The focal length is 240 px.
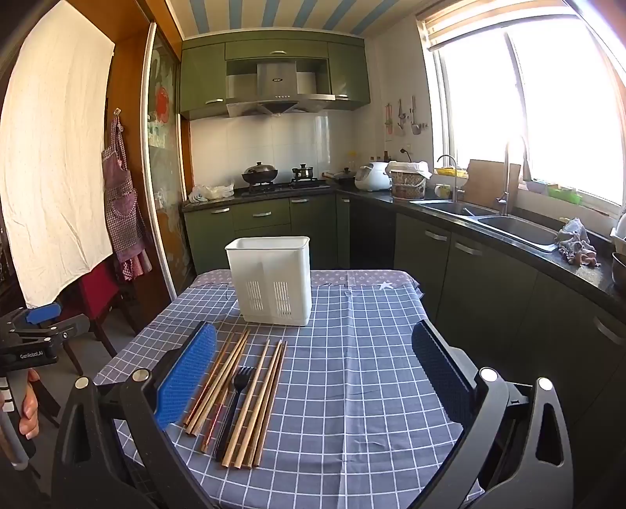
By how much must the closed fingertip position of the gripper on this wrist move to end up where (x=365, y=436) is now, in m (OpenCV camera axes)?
(0.064, 0.175, 0.095)

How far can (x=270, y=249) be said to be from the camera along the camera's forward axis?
1.272 ft

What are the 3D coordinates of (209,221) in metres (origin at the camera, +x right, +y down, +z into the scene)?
(-0.812, -0.296, 1.812)

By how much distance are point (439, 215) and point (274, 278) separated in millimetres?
807

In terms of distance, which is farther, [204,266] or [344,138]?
[344,138]

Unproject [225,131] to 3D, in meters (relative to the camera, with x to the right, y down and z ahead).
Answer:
(-0.839, -1.258, 2.046)

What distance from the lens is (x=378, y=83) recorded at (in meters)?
1.78

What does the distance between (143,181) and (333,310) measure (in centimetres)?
127.5

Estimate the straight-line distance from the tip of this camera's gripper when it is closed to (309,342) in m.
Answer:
0.29

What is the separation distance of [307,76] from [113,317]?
3041mm

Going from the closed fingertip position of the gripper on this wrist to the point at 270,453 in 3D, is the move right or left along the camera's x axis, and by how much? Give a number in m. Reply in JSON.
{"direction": "left", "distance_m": 0.048}

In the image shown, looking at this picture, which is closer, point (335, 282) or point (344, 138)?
point (335, 282)

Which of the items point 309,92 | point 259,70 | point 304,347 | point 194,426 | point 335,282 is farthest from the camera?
point 309,92

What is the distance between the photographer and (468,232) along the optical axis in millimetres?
720

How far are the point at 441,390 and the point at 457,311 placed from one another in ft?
3.09

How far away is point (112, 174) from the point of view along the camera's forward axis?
0.97m

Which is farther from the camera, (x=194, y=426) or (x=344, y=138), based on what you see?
(x=344, y=138)

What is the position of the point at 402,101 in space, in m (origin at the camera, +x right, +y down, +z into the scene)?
(0.767, -1.313, 1.608)

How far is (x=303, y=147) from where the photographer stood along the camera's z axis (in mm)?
2299

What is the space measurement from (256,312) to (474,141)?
5.503 ft

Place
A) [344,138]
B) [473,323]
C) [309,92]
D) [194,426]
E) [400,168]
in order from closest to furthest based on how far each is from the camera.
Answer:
1. [194,426]
2. [473,323]
3. [400,168]
4. [309,92]
5. [344,138]

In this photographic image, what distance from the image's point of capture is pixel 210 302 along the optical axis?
54.3 centimetres

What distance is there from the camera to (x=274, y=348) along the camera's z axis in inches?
15.34

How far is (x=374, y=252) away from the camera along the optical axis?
4.941ft

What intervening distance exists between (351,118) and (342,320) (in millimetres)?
2522

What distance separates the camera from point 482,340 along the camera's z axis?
67.9 cm

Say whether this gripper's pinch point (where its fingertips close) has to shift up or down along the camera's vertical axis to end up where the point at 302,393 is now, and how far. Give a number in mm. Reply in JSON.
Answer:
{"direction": "down", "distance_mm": 151}
